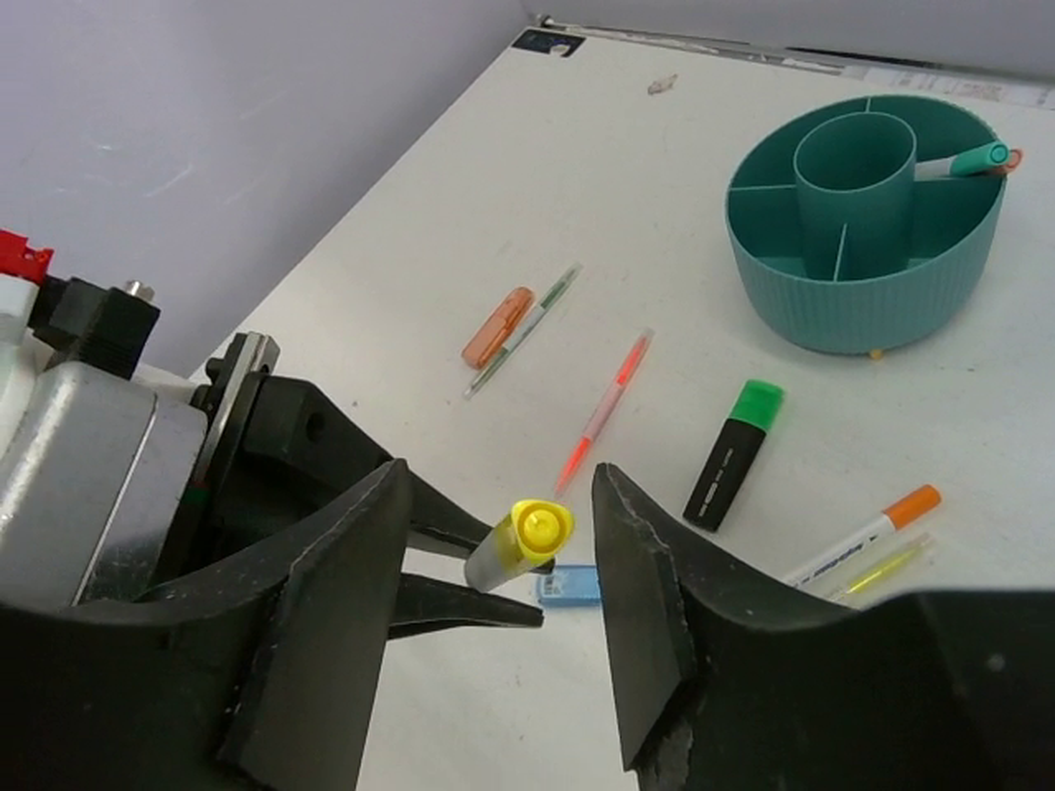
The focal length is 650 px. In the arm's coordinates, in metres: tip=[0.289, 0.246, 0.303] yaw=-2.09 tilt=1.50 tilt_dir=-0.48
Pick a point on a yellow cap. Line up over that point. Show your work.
Yellow cap: at (539, 531)
Going straight down, the gripper lands at: (720, 695)
Error right in the picture ≈ 0.008 m (as if seen from straight overhead; perspective puts the point's pixel left of the landing spot)
Error up in the picture ≈ -0.014 m (as if seen from straight overhead; perspective puts the point's pixel above the landing spot)
Picture right, in the arm's axes = (cos(yaw), sin(yaw)) = (cos(-2.09), sin(-2.09)) = (-0.496, -0.868)
Picture up, in the arm's axes = (-sin(yaw), cos(yaw)) = (0.868, -0.496)
Move = error right × picture right + error up × picture up = 0.008 × (-0.496, -0.868) + (-0.014) × (0.868, -0.496) = (-0.016, 0.000) m
Target = tip + move = (0.289, 0.246) + (-0.016, 0.000) = (0.273, 0.246) m
Length of the move = √((-0.016)² + 0.000²) = 0.016 m
Lined up already (within 0.02 m)? 0.016 < 0.02, so yes
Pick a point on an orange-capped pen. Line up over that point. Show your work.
Orange-capped pen: at (867, 536)
Going straight down, the gripper lands at: (720, 695)
Error right in the picture ≈ 0.096 m
Error up in the picture ≈ 0.076 m
Picture right, in the arm's axes = (cos(yaw), sin(yaw)) = (cos(-2.09), sin(-2.09)) = (-0.496, -0.868)
Picture up, in the arm's axes = (-sin(yaw), cos(yaw)) = (0.868, -0.496)
Move = error right × picture right + error up × picture up = 0.096 × (-0.496, -0.868) + 0.076 × (0.868, -0.496) = (0.018, -0.121) m
Target = tip + move = (0.289, 0.246) + (0.018, -0.121) = (0.307, 0.125) m
Length of the move = √(0.018² + (-0.121)²) = 0.122 m
Lined up already (within 0.02 m)? 0.122 ≥ 0.02, so no
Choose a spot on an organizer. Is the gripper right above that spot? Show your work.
Organizer: at (867, 249)
Going straight down, the gripper lands at: (720, 695)
Error right in the picture ≈ 0.136 m
Error up in the picture ≈ 0.225 m
Picture right, in the arm's axes = (cos(yaw), sin(yaw)) = (cos(-2.09), sin(-2.09)) = (-0.496, -0.868)
Picture up, in the arm's axes = (-sin(yaw), cos(yaw)) = (0.868, -0.496)
Move = error right × picture right + error up × picture up = 0.136 × (-0.496, -0.868) + 0.225 × (0.868, -0.496) = (0.128, -0.230) m
Target = tip + move = (0.289, 0.246) + (0.128, -0.230) = (0.417, 0.016) m
Length of the move = √(0.128² + (-0.230)²) = 0.263 m
Lined up (within 0.02 m)? 0.263 ≥ 0.02, so no
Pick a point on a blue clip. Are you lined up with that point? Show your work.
Blue clip: at (569, 585)
Going straight down, the gripper lands at: (720, 695)
Error right in the picture ≈ -0.084 m
Error up in the picture ≈ 0.070 m
Picture right, in the arm's axes = (cos(yaw), sin(yaw)) = (cos(-2.09), sin(-2.09)) = (-0.496, -0.868)
Picture up, in the arm's axes = (-sin(yaw), cos(yaw)) = (0.868, -0.496)
Move = error right × picture right + error up × picture up = -0.084 × (-0.496, -0.868) + 0.070 × (0.868, -0.496) = (0.102, 0.038) m
Target = tip + move = (0.289, 0.246) + (0.102, 0.038) = (0.391, 0.284) m
Length of the move = √(0.102² + 0.038²) = 0.109 m
Lined up (within 0.02 m)? 0.109 ≥ 0.02, so no
